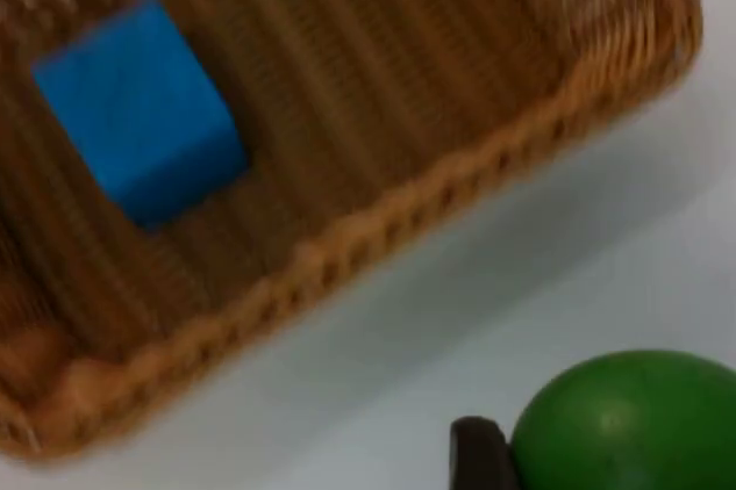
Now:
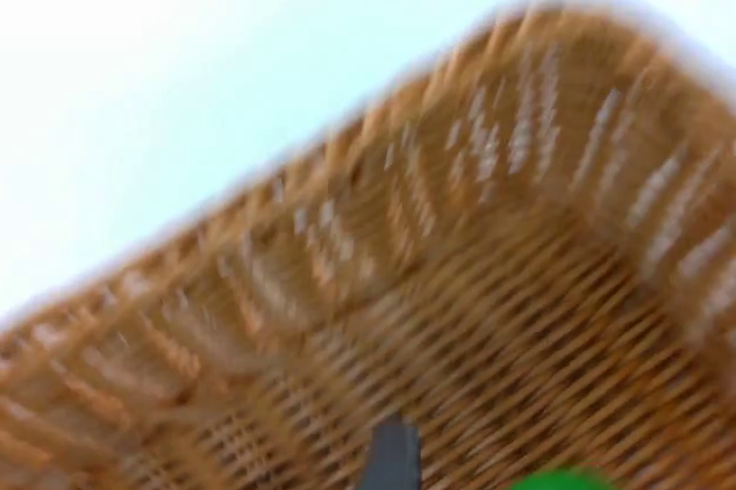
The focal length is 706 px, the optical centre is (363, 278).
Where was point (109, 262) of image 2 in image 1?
out of view
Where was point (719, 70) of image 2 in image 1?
out of view
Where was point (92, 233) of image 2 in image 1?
out of view
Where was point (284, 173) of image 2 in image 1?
out of view
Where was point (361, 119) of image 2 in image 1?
out of view
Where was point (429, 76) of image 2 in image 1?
out of view
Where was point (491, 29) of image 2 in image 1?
out of view
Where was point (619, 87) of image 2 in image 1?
out of view
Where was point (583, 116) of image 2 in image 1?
out of view
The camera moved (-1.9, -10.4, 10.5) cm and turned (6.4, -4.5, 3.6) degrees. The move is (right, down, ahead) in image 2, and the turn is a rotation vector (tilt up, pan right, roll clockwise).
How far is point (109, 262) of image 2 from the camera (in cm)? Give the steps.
Same point in image 1: out of view, so can't triangulate
Depth by eye: about 24.7 cm
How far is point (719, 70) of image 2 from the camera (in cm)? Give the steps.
Same point in image 1: out of view, so can't triangulate
Depth by eye: about 26.9 cm
